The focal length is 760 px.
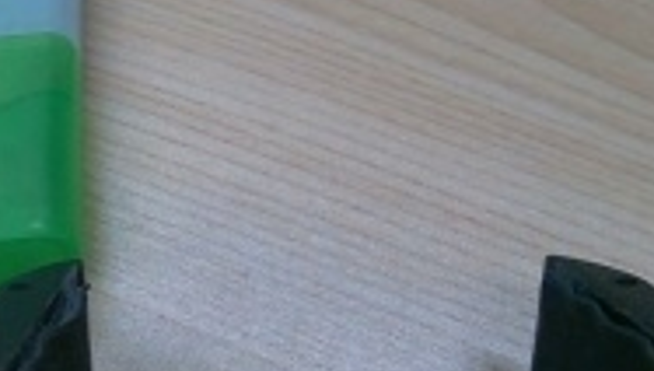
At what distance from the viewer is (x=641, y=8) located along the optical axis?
0.528ft

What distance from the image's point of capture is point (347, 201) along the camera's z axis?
128 millimetres

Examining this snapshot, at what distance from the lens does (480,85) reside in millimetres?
145

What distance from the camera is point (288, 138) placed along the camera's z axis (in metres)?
0.13

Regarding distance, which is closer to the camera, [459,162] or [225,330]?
[225,330]

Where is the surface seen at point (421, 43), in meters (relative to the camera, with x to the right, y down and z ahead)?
(0.017, -0.027, 0.151)

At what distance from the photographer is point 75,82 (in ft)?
0.40

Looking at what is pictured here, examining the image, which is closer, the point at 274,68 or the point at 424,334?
the point at 424,334

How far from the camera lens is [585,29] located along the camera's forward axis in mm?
156

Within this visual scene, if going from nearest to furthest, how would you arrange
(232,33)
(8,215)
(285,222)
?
(8,215) < (285,222) < (232,33)

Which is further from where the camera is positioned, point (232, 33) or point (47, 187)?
point (232, 33)

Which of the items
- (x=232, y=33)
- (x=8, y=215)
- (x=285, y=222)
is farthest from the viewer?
(x=232, y=33)

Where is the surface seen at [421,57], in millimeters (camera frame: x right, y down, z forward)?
(17, -24, 149)

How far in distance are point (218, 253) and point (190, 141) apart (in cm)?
2.3

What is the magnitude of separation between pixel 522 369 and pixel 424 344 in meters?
0.01

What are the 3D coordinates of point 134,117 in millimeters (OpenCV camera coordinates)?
(-34, -12, 134)

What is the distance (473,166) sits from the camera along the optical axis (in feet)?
0.44

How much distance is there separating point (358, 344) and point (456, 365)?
1.5cm

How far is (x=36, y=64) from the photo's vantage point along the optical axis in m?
0.12

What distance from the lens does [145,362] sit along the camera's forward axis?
4.23 inches

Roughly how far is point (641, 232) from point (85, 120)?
9.6cm

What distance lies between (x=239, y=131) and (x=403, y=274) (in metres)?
0.04
